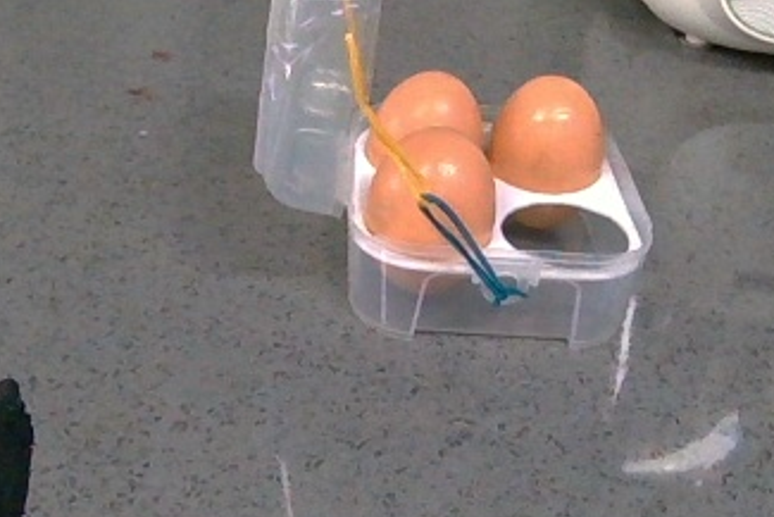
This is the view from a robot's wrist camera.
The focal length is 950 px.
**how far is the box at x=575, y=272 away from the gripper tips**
0.209 m

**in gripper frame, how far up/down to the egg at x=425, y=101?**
Down by 0.064 m

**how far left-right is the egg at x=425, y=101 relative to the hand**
Right by 0.025 m

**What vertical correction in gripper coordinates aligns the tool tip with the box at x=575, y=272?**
Down by 0.096 m

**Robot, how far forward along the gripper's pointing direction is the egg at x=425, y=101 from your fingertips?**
0.235 m

